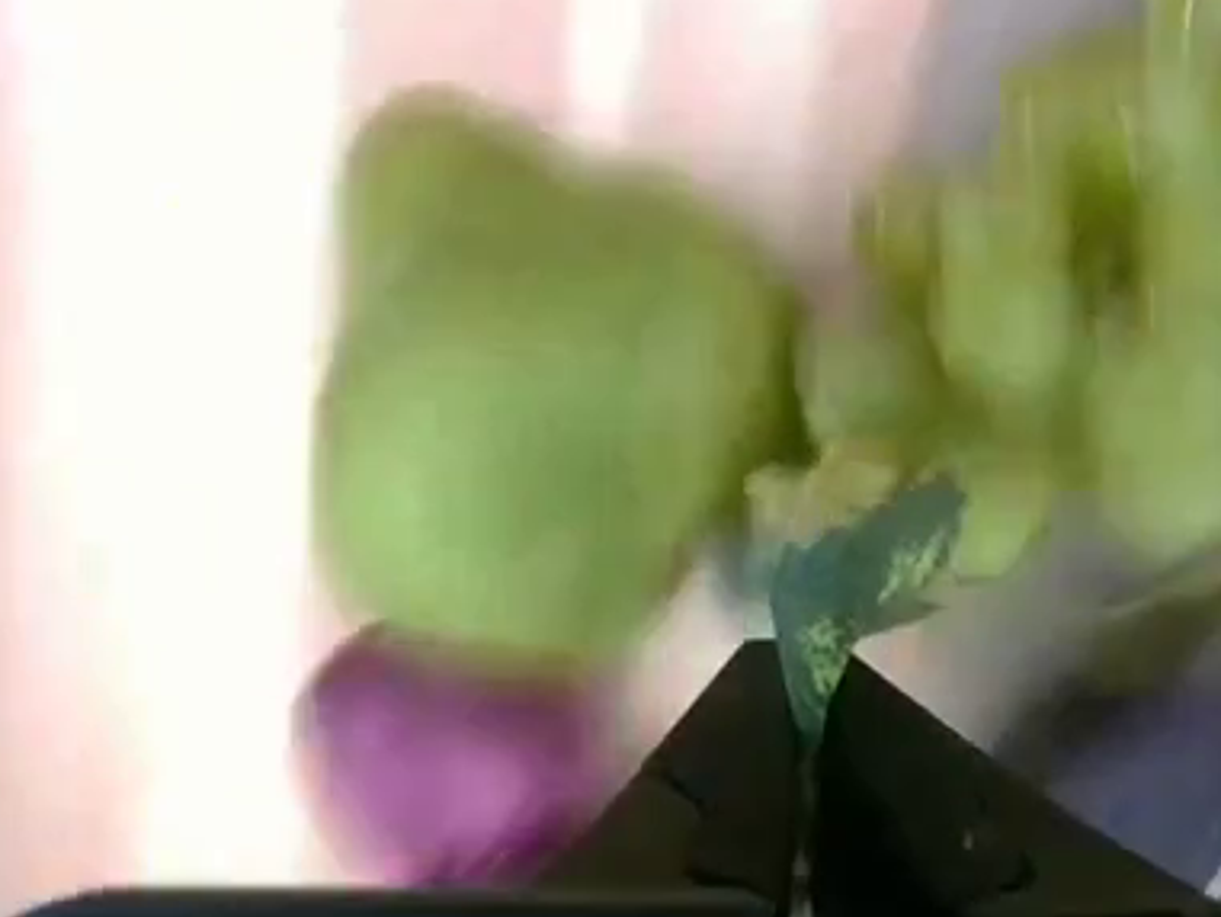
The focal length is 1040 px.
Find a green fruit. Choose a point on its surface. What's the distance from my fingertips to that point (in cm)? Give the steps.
Where the fingertips would meet: at (797, 695), depth ≈ 11.0 cm
Green fruit: at (552, 412), depth ≈ 15.0 cm
Ahead = object depth - fingertip depth = 15.0 - 11.0 = 4.0 cm
Right of the fingertips ≈ -3.2 cm
Down from the fingertips ≈ -3.4 cm
Straight-line distance = √(ahead² + right² + down²) = √(4.0² + (-3.2)² + (-3.4)²) = 6.1 cm
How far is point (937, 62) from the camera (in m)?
0.181
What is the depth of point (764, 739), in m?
0.079
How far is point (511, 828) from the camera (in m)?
0.168
